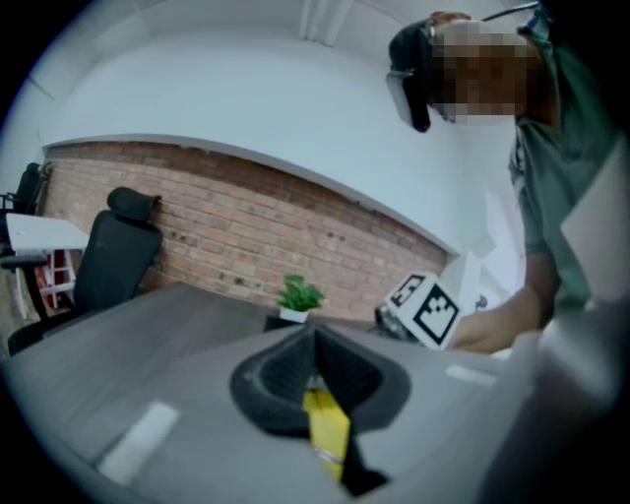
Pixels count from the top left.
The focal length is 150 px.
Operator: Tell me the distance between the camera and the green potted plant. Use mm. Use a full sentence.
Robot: The green potted plant has a depth from the camera of 497 millimeters.
